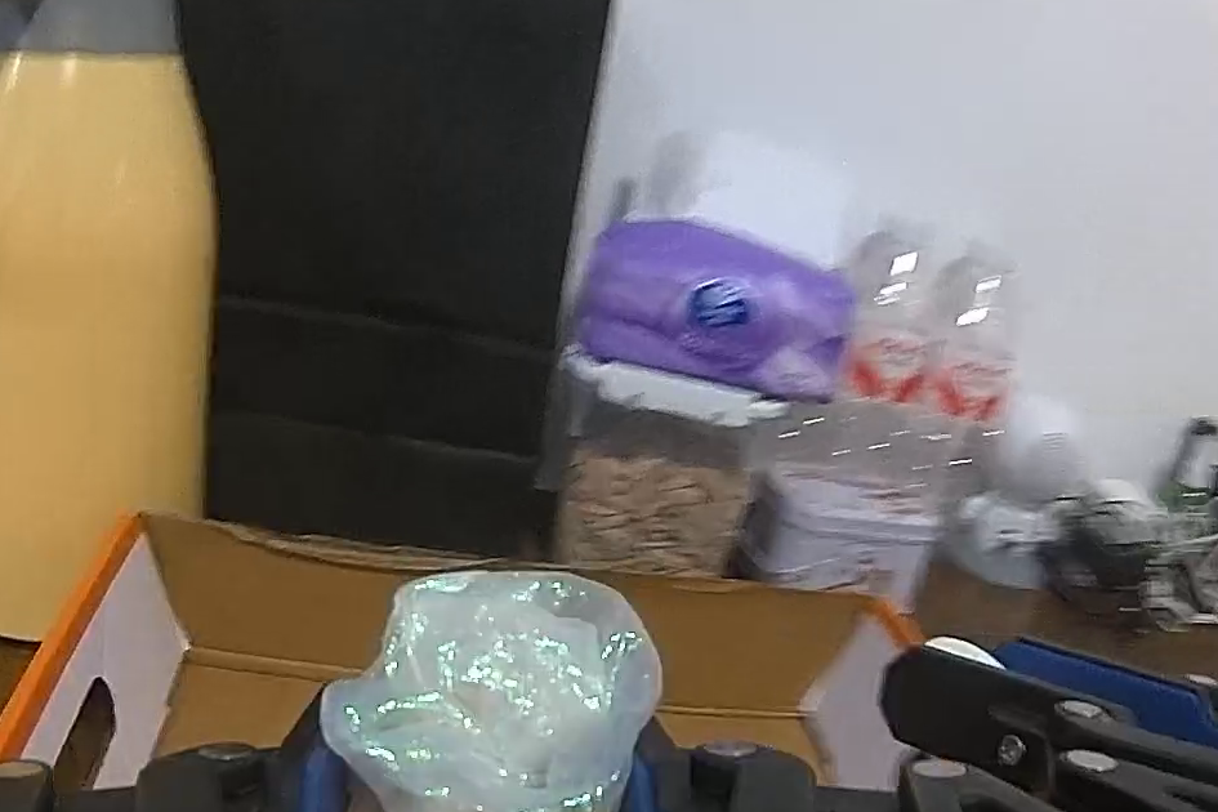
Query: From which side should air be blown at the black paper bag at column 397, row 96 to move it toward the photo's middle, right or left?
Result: left
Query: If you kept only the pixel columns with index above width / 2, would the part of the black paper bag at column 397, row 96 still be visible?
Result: no
